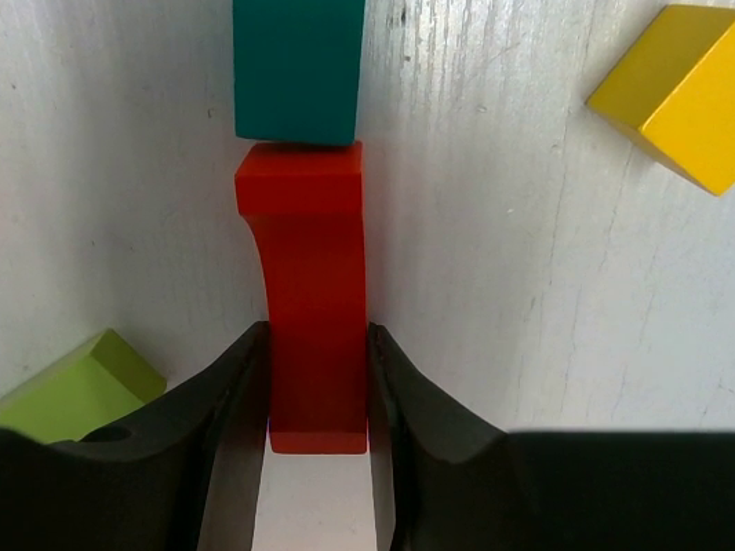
Prompt: Of the lime-green block at (75, 385) and the long teal bar at (299, 33), which one is farther from the camera?
Response: the lime-green block

Prompt: What is the depth value of the red arch-shaped block at (313, 267)?
Response: ~12.7 centimetres

Prompt: The yellow cube at (688, 95): more than 5 centimetres from the lens or not?
Response: yes

Prompt: Tell me how far into the scene point (141, 321) sits, measured from the camera.
Response: ~14.5 centimetres

Prompt: Please determine whether point (575, 412) is closer to the camera than point (264, 437).
Response: no

